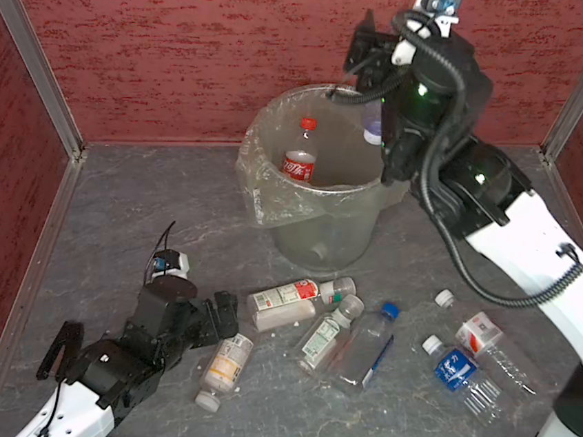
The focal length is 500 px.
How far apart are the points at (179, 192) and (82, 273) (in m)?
0.271
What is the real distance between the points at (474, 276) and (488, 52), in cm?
47.1
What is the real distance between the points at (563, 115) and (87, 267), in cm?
112.1
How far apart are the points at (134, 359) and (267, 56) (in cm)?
70.2
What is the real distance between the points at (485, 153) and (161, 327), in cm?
41.2
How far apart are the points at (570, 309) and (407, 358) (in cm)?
50.0
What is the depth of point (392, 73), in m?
0.521
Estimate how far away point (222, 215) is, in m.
1.105
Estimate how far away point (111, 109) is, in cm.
120.1
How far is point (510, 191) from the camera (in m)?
0.455
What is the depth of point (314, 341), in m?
0.864
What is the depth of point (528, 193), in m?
0.460
